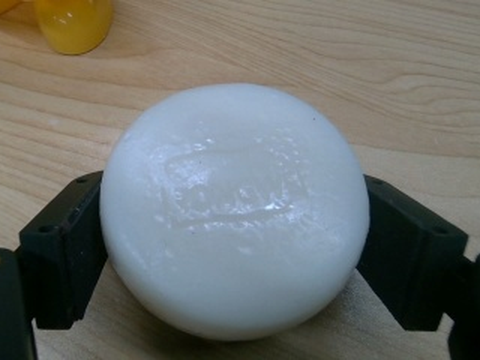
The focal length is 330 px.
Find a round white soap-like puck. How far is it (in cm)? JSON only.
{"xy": [234, 197], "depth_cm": 6.9}
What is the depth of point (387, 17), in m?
0.15
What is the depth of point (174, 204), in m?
0.07
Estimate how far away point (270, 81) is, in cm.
13.5
